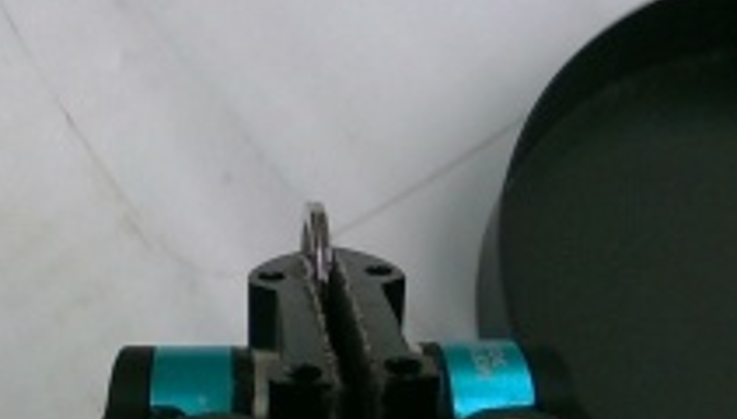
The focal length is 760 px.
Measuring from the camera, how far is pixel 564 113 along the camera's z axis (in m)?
0.20

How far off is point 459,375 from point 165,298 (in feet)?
0.37

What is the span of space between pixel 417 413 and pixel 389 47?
0.15 meters

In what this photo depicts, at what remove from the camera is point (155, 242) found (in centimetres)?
18.7

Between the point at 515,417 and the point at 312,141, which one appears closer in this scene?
the point at 515,417

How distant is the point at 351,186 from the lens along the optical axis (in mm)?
198

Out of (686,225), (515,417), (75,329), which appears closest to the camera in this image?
(515,417)

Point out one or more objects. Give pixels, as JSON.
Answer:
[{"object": "small metal ring", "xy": [312, 235]}]

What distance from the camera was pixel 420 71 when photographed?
0.710 feet

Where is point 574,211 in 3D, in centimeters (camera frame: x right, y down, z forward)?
(4.9, 0.1, 19.7)

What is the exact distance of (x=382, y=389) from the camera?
0.08m

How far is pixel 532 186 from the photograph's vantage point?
0.20 metres

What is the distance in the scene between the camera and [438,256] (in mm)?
190

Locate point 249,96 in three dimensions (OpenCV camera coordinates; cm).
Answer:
(-3.3, -3.1, 21.0)

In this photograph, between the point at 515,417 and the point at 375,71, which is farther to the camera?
the point at 375,71

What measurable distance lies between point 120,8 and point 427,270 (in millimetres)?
120

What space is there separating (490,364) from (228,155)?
0.426ft

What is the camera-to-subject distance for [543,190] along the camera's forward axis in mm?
199
